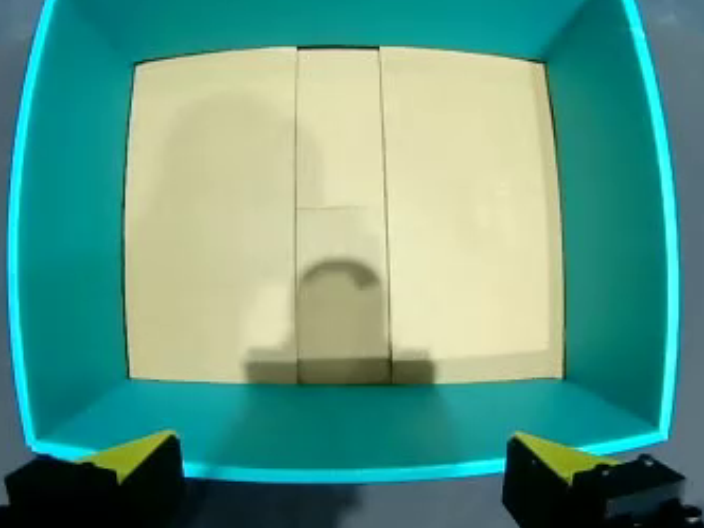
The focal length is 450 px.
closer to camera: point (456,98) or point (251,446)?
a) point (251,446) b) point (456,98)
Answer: a
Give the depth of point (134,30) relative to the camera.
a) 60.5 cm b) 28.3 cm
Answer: b
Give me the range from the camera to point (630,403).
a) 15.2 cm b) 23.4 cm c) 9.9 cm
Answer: b
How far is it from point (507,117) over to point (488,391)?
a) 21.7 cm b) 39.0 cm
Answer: a
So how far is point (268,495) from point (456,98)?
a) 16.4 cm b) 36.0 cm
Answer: b
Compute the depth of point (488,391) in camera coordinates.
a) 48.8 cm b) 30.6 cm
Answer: b
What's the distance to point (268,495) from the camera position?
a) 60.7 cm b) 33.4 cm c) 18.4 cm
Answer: b
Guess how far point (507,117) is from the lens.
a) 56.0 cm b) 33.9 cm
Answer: b
